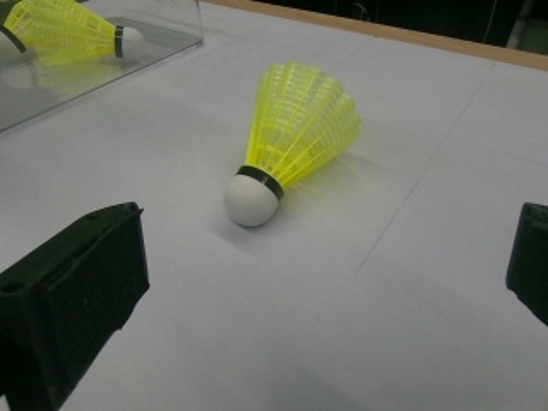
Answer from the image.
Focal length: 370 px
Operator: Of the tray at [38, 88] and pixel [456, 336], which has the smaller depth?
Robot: Pixel [456, 336]
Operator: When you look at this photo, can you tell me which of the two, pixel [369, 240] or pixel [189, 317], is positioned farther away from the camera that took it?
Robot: Pixel [369, 240]
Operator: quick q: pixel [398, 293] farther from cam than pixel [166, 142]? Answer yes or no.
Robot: No
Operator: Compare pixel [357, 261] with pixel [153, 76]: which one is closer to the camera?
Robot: Pixel [357, 261]
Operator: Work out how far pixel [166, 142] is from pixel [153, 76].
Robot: 109 millimetres
